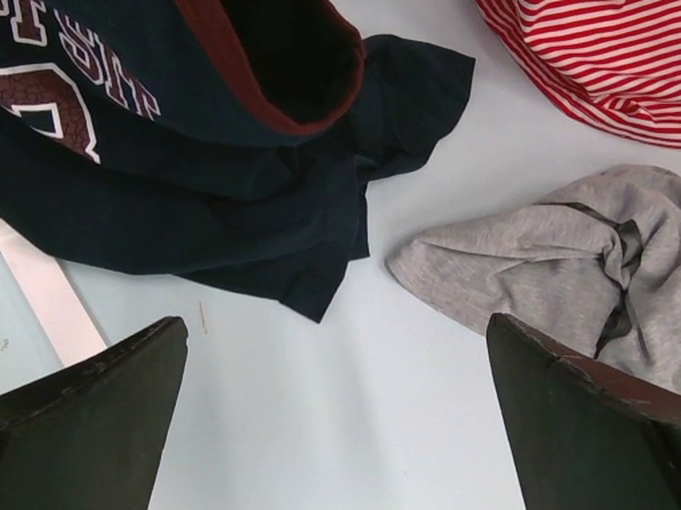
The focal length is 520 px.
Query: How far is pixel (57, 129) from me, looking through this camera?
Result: Around 30.1 centimeters
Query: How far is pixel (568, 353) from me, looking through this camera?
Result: Around 10.8 centimeters
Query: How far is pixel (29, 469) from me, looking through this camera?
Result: Around 7.5 centimeters
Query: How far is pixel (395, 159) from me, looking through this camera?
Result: Around 42.9 centimeters
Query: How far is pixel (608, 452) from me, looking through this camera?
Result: Around 8.2 centimeters
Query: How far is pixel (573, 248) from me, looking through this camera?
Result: Around 36.7 centimeters
